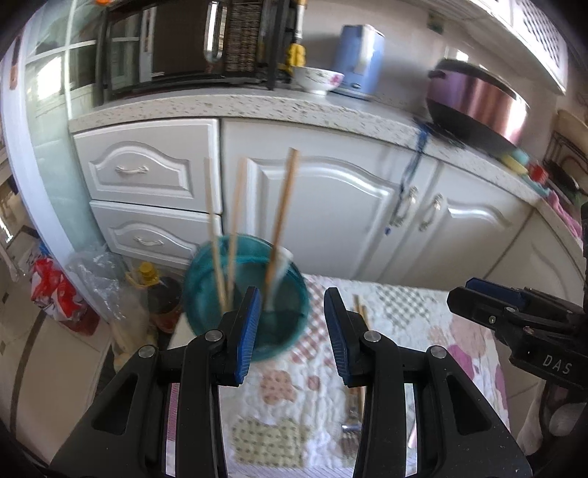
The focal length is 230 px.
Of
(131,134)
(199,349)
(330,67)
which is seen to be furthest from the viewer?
(330,67)

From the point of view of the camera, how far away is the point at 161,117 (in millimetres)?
344

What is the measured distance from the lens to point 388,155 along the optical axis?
0.388m

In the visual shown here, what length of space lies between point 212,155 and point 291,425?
0.463 meters

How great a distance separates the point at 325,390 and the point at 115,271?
1.831 feet

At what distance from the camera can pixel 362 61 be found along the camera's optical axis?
0.440 metres

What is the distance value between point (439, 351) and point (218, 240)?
207 mm

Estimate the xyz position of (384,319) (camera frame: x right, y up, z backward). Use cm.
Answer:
(15.4, -13.1, -33.7)

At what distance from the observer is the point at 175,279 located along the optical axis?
67.5 cm

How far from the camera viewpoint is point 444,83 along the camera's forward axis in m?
0.411

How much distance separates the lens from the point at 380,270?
2.016ft

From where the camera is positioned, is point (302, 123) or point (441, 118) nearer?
point (302, 123)

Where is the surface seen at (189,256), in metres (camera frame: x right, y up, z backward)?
(-0.281, -0.044, -0.583)

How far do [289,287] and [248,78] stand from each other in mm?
439

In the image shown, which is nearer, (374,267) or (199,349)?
(199,349)

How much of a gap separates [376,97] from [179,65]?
26.21 inches

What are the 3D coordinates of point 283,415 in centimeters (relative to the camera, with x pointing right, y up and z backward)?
(-0.9, -21.4, -21.7)

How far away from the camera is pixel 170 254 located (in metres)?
0.587

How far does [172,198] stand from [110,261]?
0.238 meters

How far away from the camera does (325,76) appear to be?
1.296 feet

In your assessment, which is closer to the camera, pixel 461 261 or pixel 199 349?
pixel 199 349

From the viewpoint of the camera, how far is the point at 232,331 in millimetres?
83

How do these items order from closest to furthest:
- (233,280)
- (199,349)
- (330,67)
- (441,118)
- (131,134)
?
(199,349), (233,280), (131,134), (441,118), (330,67)
